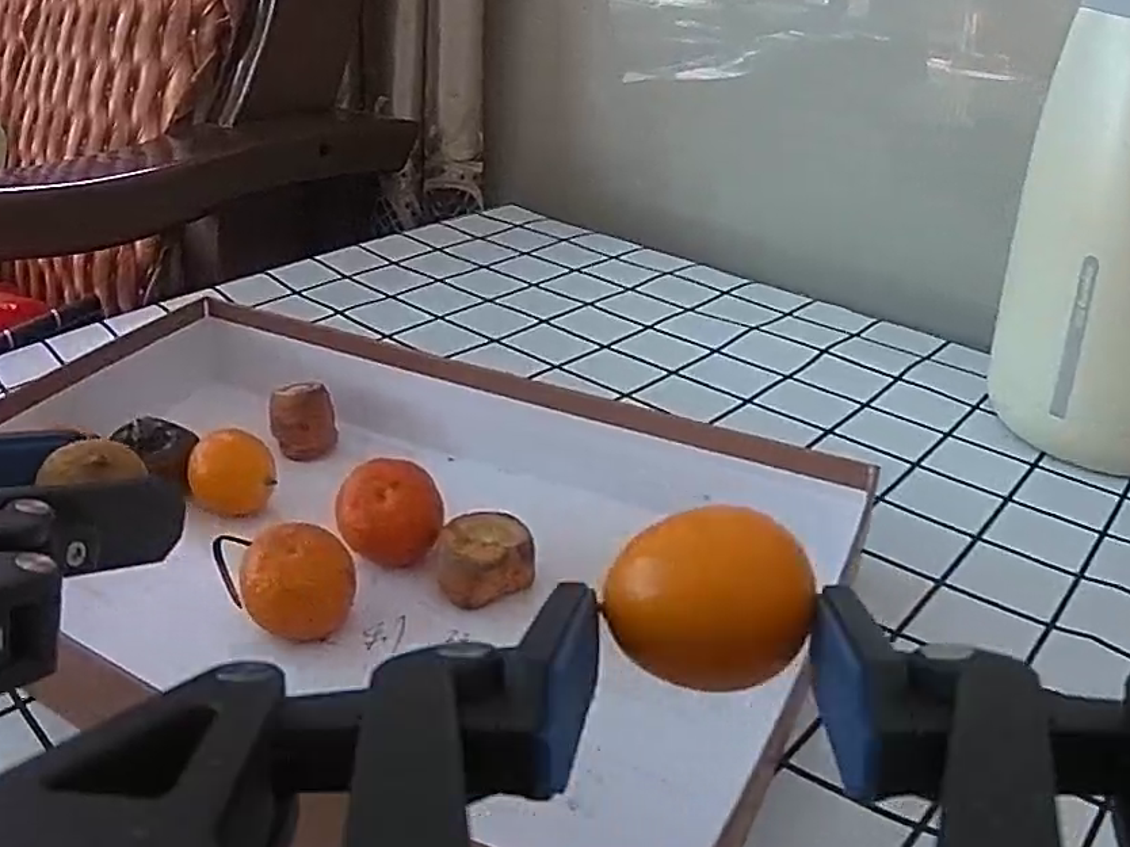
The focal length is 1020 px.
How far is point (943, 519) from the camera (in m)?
0.424
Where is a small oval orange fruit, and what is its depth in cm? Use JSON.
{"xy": [297, 572], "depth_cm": 30.2}
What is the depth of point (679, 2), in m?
0.695
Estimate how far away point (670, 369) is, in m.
0.542
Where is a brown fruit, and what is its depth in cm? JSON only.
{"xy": [485, 553], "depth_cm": 33.4}
